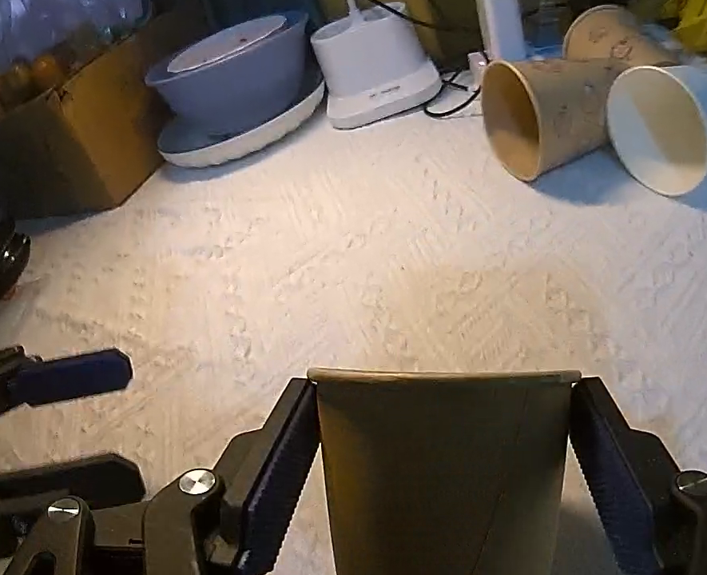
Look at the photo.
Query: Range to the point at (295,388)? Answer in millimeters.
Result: 119 mm
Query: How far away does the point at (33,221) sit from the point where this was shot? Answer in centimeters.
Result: 50.3 cm
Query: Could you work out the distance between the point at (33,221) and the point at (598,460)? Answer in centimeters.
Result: 61.6 cm
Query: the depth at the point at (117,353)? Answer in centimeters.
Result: 19.8 cm
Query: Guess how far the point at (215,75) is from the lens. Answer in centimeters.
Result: 37.1 cm
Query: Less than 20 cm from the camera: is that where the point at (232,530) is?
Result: Yes
